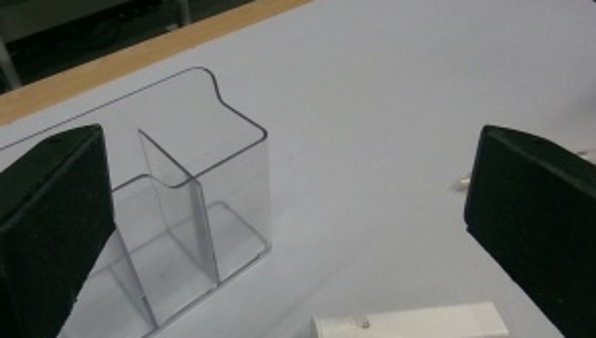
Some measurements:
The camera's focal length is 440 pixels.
Operator: Tell me the depth offset from pixel (136,296) to pixel (588,35). Tell me briefly.
Robot: Just about 11.2 inches.
Operator: Distance from pixel (572,47) to pixel (588,35)? Tell me briefly.
Robot: Roughly 1.5 inches in a straight line.
Operator: Estimate the depth separation of pixel (359,120) relative to pixel (153,235). Answer in a sentence.
Robot: Depth difference is 7.3 inches.
Operator: Estimate the distance between the camera and pixel (155,77). Tell me briefly.
Robot: Somewhere near 16.9 inches.
Operator: Please compute the straight-line distance between pixel (153,235) and pixel (155,77). Tell me briefly.
Robot: Roughly 11.0 inches.
Operator: Which lies at a shorter distance from the camera: pixel (187,316) or pixel (572,47)? Answer in a sentence.
Robot: That would be pixel (187,316).
